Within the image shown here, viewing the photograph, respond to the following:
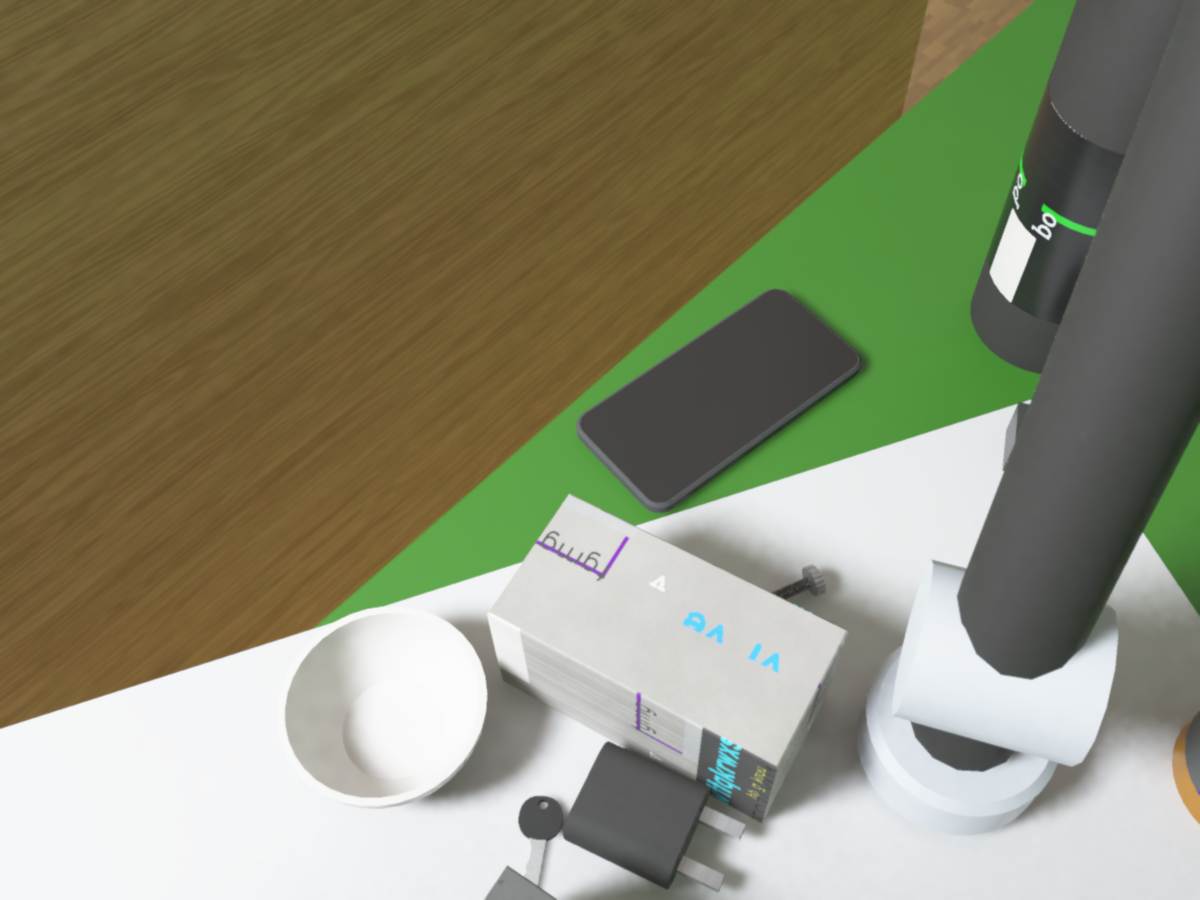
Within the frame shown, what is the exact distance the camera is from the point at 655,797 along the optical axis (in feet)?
1.634

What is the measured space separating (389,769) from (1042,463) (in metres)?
0.302

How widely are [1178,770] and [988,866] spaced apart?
0.092 m

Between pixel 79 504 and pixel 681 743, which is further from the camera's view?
pixel 79 504

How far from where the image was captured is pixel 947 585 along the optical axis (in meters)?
0.439

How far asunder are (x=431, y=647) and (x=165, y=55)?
413 millimetres

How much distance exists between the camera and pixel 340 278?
3.189 ft

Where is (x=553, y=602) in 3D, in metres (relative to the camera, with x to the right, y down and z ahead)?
(-0.019, 0.061, 0.494)

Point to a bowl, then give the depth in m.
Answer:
[382, 707], 0.542 m

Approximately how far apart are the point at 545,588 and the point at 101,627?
0.641 m

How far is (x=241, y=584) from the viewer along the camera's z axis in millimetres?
1121

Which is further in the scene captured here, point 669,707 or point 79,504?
point 79,504

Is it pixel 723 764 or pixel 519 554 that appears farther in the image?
pixel 519 554

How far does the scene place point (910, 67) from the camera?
1.576 meters

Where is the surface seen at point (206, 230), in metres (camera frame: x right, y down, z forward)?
(-0.266, -0.148, 0.836)

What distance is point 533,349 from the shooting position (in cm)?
127.1

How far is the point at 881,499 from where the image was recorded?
59.7cm

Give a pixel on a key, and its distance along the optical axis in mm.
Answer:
[539, 830], 512 mm

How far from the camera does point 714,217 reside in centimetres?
140.6
